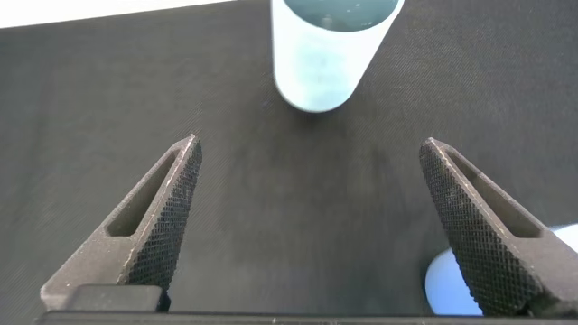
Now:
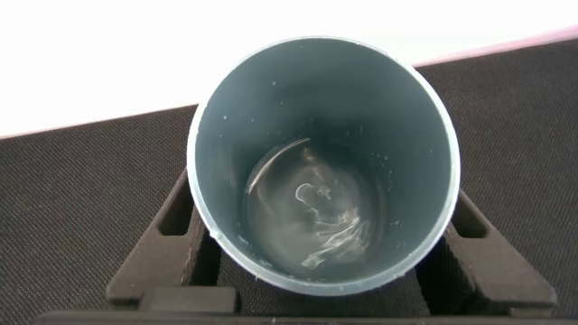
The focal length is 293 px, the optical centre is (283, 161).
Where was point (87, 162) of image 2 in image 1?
[135, 37]
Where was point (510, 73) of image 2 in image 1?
out of view
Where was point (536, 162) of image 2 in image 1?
[451, 52]
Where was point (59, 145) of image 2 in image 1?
[113, 25]
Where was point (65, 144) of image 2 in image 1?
[118, 24]
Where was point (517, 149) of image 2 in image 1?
[439, 43]
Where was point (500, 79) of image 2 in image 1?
out of view
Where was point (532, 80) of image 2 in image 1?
out of view
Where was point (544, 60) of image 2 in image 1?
out of view
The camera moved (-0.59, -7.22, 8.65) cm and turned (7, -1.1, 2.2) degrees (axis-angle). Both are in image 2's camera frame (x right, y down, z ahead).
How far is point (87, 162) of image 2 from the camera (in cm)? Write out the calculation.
Match in image 1: (135, 37)
Lens distortion: small
With the camera's turn undone = (135, 37) rotated by (-7, 1.1, -2.2) degrees = (144, 84)
Shift in y = 84 - 162 = -78 px
Pixels from centre = 84 - 161 = -77 px
Depth = (focal length * move down - pixels from centre * move ahead) / shift = (293 * (-7.22) - (-77) * 8.65) / (-78) = (-2115.46 - (-666.05)) / (-78) = -1449.41 / (-78) = 18.6 cm
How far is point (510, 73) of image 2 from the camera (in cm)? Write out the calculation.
Match in image 1: out of view, so can't triangulate
Depth by eye: about 20.5 cm
